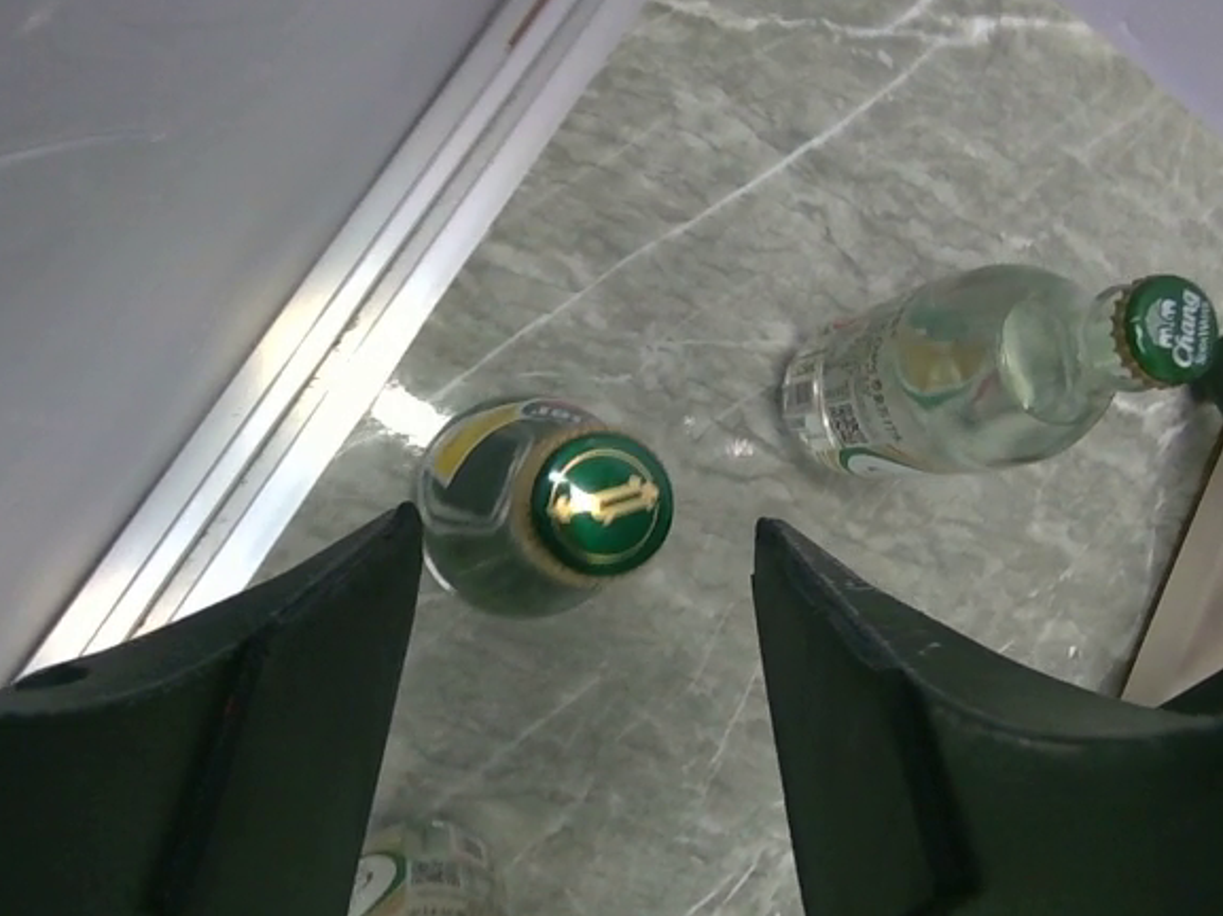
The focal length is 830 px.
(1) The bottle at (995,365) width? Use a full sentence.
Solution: Measured across, the bottle at (995,365) comes to 0.06 m.
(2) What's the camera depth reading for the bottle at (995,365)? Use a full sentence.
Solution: The z-distance from the camera to the bottle at (995,365) is 0.23 m.
